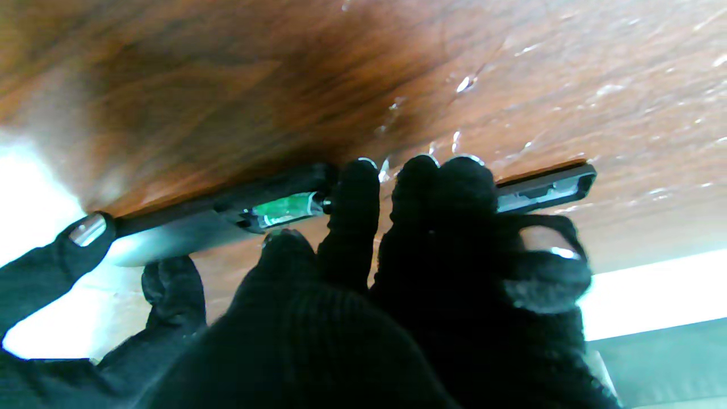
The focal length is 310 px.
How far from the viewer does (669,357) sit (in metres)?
0.39

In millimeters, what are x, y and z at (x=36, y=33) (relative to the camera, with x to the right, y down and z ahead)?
(-87, -44, 80)

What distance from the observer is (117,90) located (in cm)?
9.7

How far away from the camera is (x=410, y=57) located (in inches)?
3.88

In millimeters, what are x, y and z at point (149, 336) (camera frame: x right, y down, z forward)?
(-121, 75, 171)

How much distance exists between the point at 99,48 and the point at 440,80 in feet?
0.34

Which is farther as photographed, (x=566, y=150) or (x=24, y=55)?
(x=566, y=150)

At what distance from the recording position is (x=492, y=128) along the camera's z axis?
0.13 meters

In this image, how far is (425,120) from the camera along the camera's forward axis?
12.5 centimetres

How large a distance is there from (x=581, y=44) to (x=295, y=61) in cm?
9.3

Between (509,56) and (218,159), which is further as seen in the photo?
(218,159)

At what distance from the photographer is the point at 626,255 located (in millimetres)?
346

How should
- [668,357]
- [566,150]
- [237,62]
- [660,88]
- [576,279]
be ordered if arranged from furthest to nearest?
[668,357] > [566,150] > [660,88] > [237,62] > [576,279]

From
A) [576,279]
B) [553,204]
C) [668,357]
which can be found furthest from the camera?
[668,357]

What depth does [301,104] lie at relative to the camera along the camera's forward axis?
0.11 meters

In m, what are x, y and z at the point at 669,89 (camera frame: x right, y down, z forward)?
(0.122, -0.045, 0.122)

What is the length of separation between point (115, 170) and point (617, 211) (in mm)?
313

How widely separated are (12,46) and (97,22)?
0.03m

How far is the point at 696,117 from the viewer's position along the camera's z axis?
0.14 m

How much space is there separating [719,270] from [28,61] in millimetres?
617

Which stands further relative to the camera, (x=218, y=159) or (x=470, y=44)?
(x=218, y=159)

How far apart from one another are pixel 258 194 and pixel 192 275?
0.309 feet

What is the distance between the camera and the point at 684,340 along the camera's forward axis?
1.264 feet
